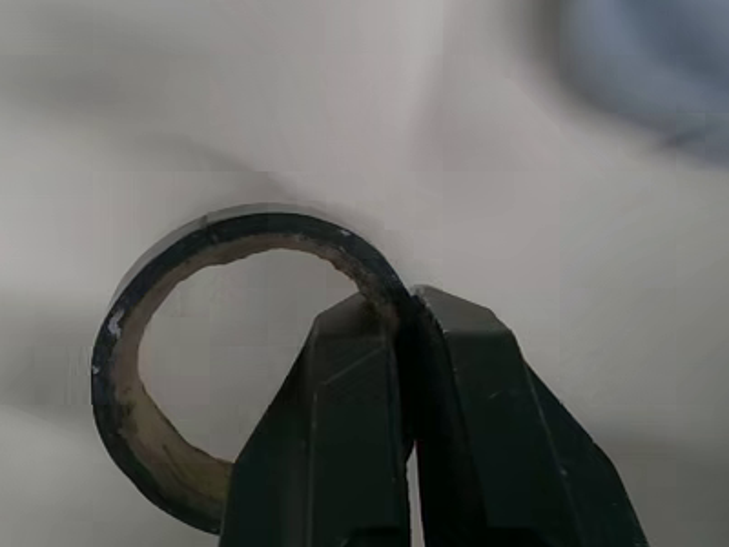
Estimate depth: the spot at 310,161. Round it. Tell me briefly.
Depth: 12 centimetres.
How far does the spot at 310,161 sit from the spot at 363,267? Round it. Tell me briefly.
Estimated: 4 centimetres.
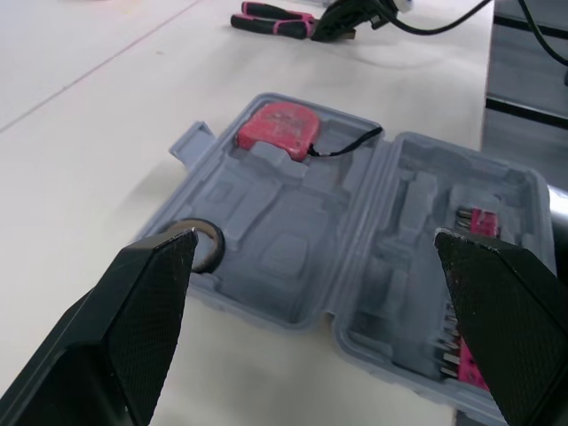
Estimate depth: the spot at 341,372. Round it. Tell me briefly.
Depth: 19 centimetres.
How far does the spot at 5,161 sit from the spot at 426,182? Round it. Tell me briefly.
Estimated: 33 centimetres.
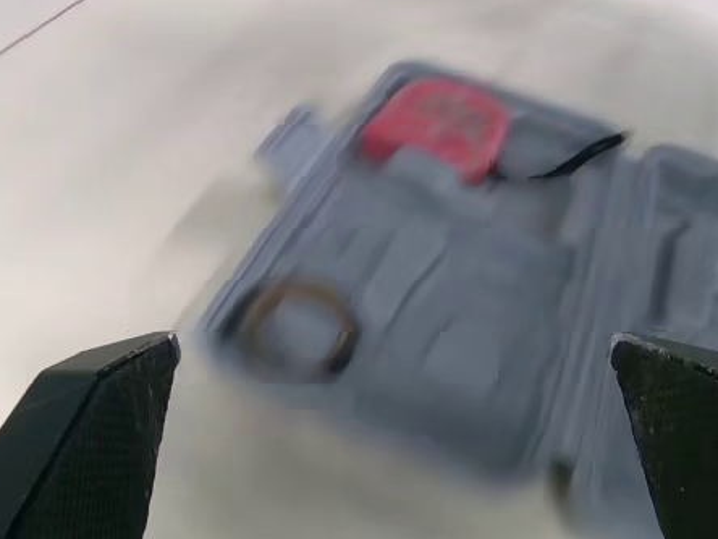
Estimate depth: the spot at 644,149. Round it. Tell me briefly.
Depth: 33 centimetres.
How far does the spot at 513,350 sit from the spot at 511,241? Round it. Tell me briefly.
Estimated: 5 centimetres.
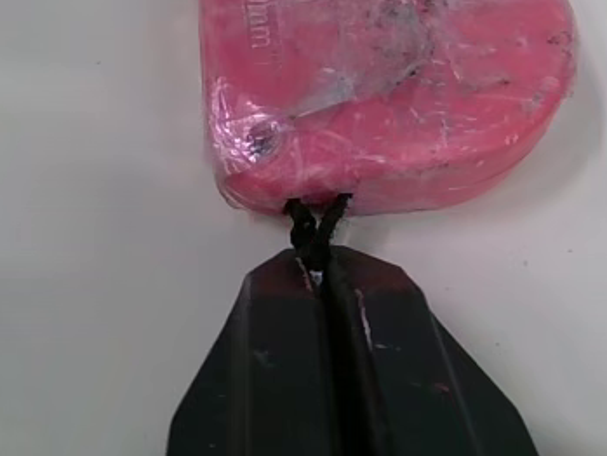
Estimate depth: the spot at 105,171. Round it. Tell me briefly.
Depth: 10 centimetres.
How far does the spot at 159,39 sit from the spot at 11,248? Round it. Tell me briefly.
Estimated: 4 centimetres.
